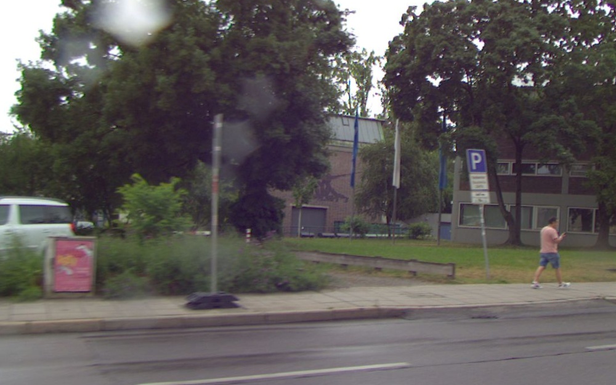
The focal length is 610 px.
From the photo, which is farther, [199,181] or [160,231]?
[199,181]

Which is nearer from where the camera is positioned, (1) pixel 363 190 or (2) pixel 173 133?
(2) pixel 173 133

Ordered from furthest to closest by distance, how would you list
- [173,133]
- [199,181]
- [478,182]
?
1. [199,181]
2. [173,133]
3. [478,182]

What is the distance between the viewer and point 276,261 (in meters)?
12.4

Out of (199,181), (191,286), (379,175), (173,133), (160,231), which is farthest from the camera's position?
(379,175)

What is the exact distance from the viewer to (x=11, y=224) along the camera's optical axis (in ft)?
41.9

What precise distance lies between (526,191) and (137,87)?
2999 centimetres

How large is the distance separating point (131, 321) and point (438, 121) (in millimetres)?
29888

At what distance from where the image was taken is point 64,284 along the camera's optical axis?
34.4 ft

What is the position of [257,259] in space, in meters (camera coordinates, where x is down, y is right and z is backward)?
(1.31, -1.04, -12.37)

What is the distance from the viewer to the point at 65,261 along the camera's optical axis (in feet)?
34.4

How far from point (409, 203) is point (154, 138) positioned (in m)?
26.1

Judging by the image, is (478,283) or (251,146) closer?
(478,283)

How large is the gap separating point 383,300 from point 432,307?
0.90 metres

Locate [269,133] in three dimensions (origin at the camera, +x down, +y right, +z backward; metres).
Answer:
(-1.86, -1.27, -20.21)

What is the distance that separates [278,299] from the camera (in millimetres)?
10629

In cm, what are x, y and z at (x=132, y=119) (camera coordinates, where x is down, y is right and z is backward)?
(-235, -594, -2069)

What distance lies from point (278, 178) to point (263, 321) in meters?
15.8

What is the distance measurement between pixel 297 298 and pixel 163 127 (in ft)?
52.2

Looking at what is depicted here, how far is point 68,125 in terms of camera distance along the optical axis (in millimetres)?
29042

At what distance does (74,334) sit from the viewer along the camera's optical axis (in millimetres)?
8381

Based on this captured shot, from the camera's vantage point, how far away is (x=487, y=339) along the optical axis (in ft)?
27.4

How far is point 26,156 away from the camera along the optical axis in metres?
29.3
